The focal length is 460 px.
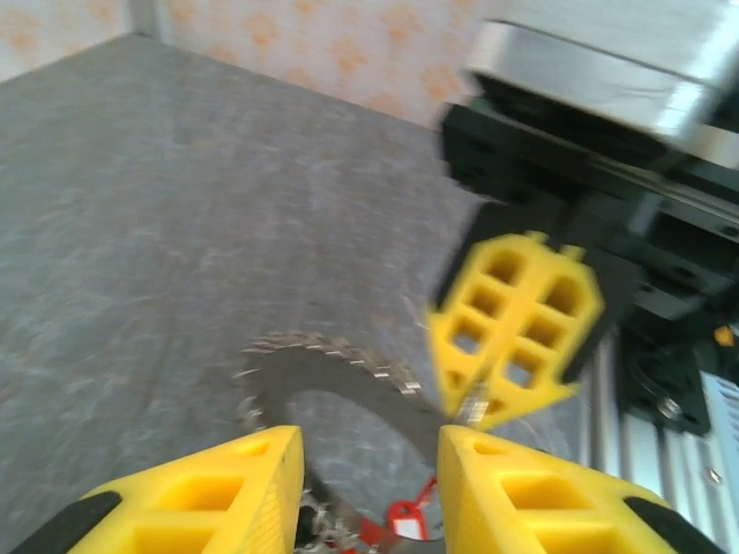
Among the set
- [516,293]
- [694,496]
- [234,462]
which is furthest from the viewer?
[694,496]

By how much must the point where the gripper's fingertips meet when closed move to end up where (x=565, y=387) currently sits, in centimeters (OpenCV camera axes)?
(5.8, -0.3, 3.9)

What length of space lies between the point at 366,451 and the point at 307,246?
199mm

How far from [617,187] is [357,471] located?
0.23m

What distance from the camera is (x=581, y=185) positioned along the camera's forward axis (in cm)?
13.4

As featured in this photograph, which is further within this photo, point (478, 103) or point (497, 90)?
point (478, 103)

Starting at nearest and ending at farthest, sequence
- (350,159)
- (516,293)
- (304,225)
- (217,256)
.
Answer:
(516,293) → (217,256) → (304,225) → (350,159)

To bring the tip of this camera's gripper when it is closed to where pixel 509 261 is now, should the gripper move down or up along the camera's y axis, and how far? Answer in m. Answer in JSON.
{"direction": "up", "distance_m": 0.040}

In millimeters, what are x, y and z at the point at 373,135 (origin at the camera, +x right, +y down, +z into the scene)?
(12, -183, 584)

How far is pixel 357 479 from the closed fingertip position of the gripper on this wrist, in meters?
0.22

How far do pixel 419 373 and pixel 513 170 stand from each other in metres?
0.23

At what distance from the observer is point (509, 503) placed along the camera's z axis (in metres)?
0.06

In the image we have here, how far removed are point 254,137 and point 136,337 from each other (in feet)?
0.97

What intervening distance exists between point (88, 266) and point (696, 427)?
0.50 metres

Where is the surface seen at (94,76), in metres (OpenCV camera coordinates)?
(-0.348, -0.260, 0.580)

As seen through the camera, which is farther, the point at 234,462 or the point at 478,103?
the point at 478,103

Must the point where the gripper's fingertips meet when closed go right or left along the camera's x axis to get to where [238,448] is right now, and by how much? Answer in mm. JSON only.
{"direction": "left", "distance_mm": 23}

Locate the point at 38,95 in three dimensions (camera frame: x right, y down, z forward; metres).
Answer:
(-0.383, -0.216, 0.530)

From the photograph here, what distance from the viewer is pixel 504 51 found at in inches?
3.35

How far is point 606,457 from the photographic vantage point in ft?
1.07

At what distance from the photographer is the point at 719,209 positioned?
5.09 inches

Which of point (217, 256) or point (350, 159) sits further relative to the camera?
point (350, 159)

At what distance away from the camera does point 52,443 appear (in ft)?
0.90

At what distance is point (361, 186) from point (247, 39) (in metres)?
0.37

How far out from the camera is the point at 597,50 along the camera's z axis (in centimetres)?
7.9

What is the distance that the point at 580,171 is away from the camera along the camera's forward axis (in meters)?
0.13

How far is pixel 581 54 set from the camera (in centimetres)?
8.0
